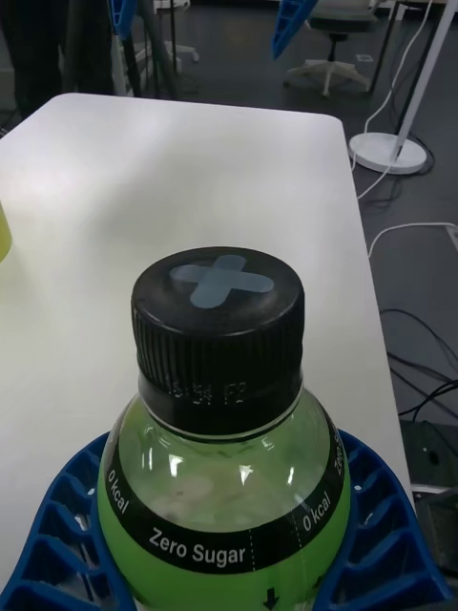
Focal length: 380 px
**Question:** How far would I have to move to get from the spot at pixel 20,485 to the spot at pixel 342,428 in a straight line? I need it in inches.
**Answer:** 10.0 in.

**Question:** Tell me if the spot at pixel 383,73 is nearer to the camera than 270 in.
**Answer:** Yes.

**Question:** If I'm looking through this camera, how far away is the spot at pixel 356,333? I need it in inches.
**Answer:** 15.3 in.

**Question:** Report the depth value at the spot at pixel 192,214. I need it in inches.
**Answer:** 20.5 in.

